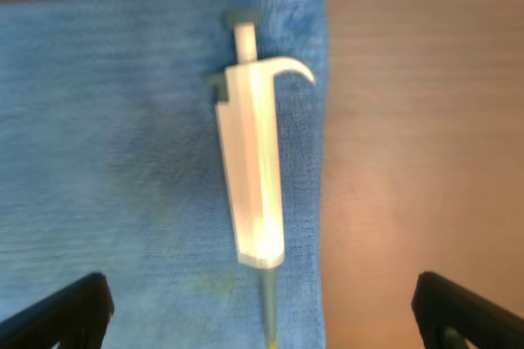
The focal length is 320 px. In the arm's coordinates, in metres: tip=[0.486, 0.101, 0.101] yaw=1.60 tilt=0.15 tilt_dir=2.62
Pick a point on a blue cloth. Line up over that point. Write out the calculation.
Blue cloth: pixel (89, 190)
Spot straight below the gripper: (252, 188)
Offset right in the image ≈ -0.104 m
Offset up in the image ≈ -0.008 m
Image right, in the arm's axes = (cos(yaw), sin(yaw)) = (cos(1.60), sin(1.60)) = (-0.029, 1.000)
Image up, in the arm's axes = (-sin(yaw), cos(yaw)) = (-1.000, -0.029)
Move = offset right × image right + offset up × image up = -0.104 × (-0.029, 1.000) + (-0.008) × (-1.000, -0.029) = (0.011, -0.104) m
New position = tip + move = (0.486, 0.101) + (0.011, -0.104) = (0.497, -0.003) m
Length of the move = √(0.011² + (-0.104)²) = 0.105 m
Lined up before moving (within 0.02 m)? 0.105 ≥ 0.02, so no
